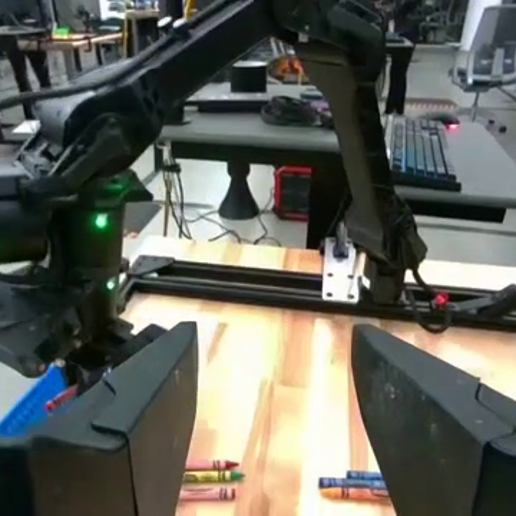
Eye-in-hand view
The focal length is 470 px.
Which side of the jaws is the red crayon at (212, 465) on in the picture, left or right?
Left.
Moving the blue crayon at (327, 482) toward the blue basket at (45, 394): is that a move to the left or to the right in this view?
Left.
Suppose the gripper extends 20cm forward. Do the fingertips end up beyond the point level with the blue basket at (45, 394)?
No.
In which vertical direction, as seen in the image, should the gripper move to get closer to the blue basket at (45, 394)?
Down.
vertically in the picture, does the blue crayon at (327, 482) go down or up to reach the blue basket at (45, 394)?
Up.
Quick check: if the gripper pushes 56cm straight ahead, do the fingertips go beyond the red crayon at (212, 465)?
Yes.
